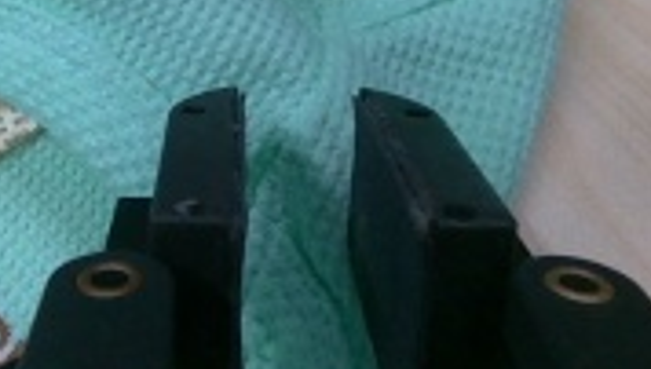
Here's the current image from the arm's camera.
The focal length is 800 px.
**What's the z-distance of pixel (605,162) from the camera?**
About 14.0 centimetres.

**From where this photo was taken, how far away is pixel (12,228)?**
Roughly 12.9 centimetres from the viewpoint.

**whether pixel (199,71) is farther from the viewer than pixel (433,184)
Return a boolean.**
True

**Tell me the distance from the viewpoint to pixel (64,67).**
9.6 centimetres, roughly.

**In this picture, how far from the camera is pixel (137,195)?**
The depth is 9.4 centimetres.

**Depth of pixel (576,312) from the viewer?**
Approximately 6.8 centimetres.

